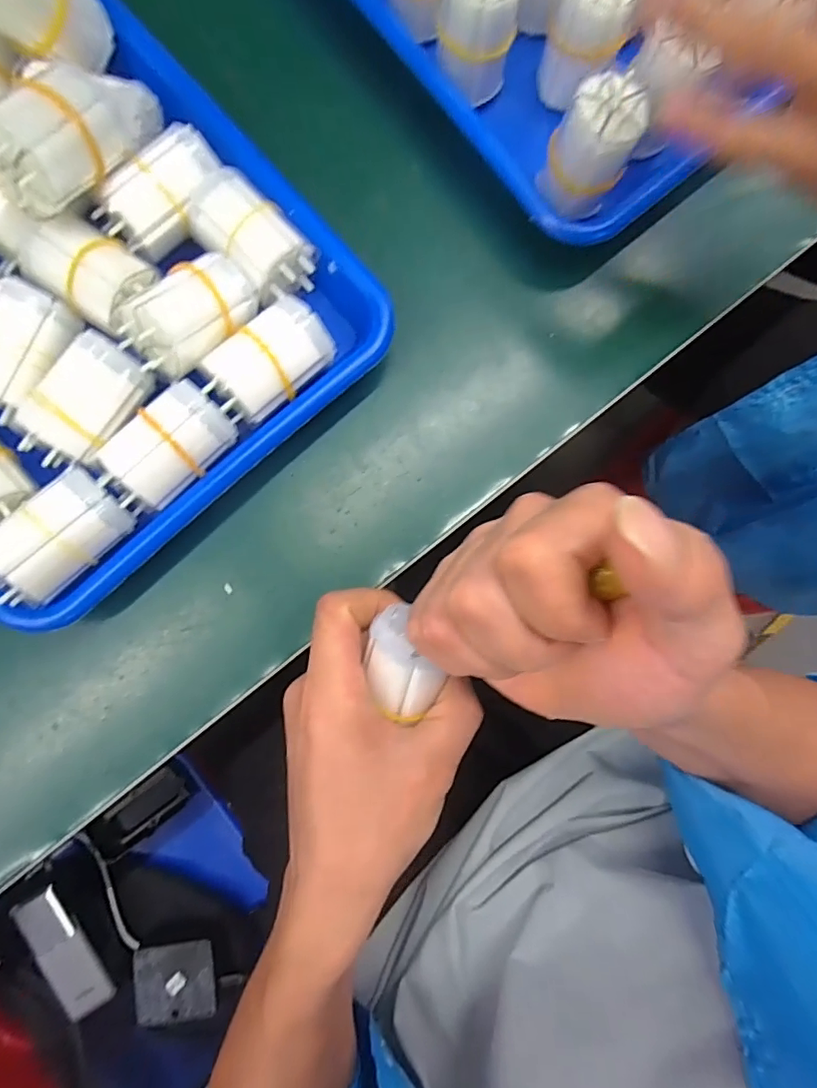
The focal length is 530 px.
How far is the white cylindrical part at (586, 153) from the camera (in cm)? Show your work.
Endpoints: (633, 72), (555, 211)
Actual size ≈ 8.2 cm
Size in the image = √((633 − 555)² + (211 − 72)²) = 159 px
Distance from the camera = focal length × actual size ÷ size in the image = 530 × 8.2 ÷ 159 = 27.3 cm
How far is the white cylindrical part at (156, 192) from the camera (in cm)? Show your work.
Endpoints: (205, 140), (110, 235)
Actual size ≈ 6.8 cm
Size in the image = √((205 − 110)² + (235 − 140)²) = 134 px
Distance from the camera = focal length × actual size ÷ size in the image = 530 × 6.8 ÷ 134 = 26.9 cm
